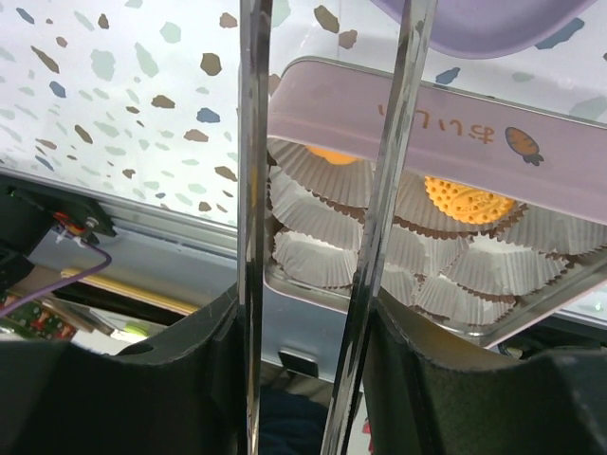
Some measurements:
Prompt: Which way should the camera turn, right or left, for the orange cookie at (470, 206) to leave the frame before whatever is at the centre of the current view does?
Response: Left

Prompt: If the camera pans right, will the orange cookie drift toward the middle of the frame?
Response: Yes

Prompt: Imagine wiping the image blank with a sideways stroke beginning at the right border. Does the lilac tray at (470, 28) vanish ahead of the centre point?
Response: Yes

